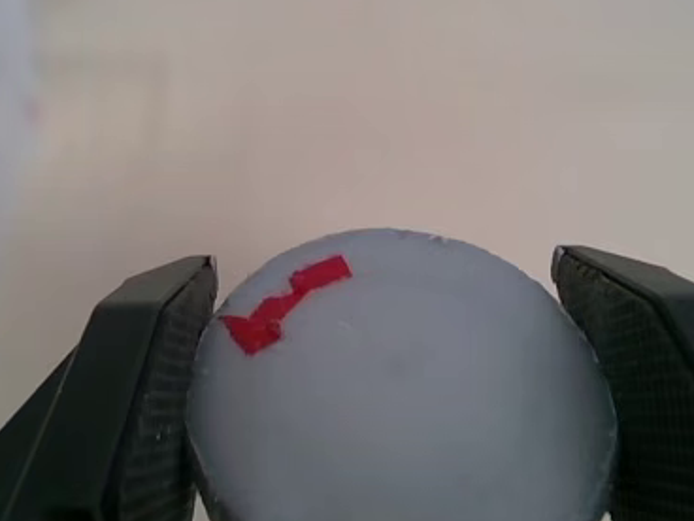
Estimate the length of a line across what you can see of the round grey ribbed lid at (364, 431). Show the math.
True span ≈ 4.4 cm
Endpoints: (191, 400), (610, 475)
Apparent span = √((610 − 191)² + (475 − 400)²) = 426 px
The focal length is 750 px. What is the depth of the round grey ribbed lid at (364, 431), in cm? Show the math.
Distance from the camera = focal length × true span ÷ apparent span = 750 × 4.4 ÷ 426 = 7.7 cm
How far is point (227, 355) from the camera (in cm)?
8.3
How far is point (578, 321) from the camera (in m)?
0.094
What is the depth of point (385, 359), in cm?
8.1
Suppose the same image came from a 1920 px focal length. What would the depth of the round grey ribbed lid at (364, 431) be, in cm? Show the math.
Distance from the camera = focal length × true span ÷ apparent span = 1920 × 4.4 ÷ 426 = 19.8 cm
